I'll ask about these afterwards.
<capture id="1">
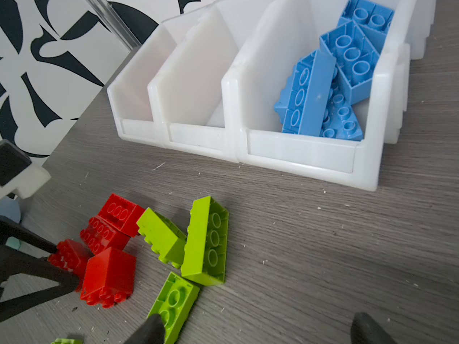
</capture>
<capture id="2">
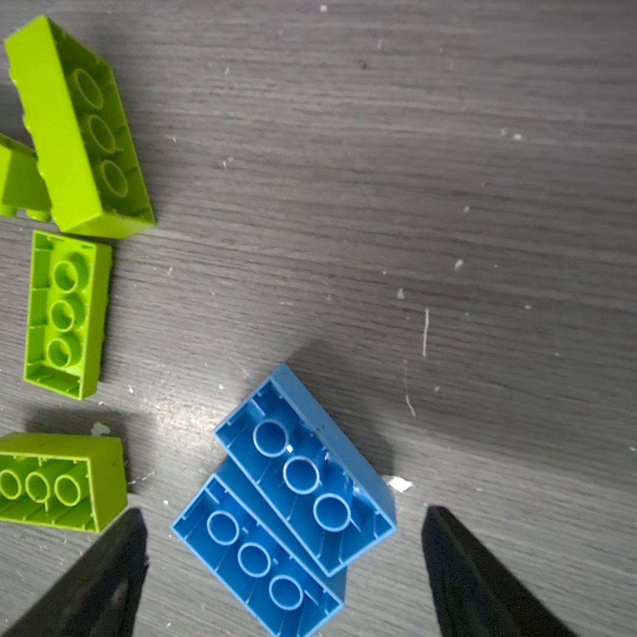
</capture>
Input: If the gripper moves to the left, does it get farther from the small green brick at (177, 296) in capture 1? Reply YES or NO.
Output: NO.
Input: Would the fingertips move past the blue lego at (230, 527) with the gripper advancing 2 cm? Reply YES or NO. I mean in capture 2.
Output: NO.
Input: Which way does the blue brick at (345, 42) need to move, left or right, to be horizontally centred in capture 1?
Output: Left.
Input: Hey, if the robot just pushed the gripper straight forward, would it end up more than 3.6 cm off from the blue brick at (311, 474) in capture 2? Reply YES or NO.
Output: NO.
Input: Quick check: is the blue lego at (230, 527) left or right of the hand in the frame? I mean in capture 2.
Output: Left.
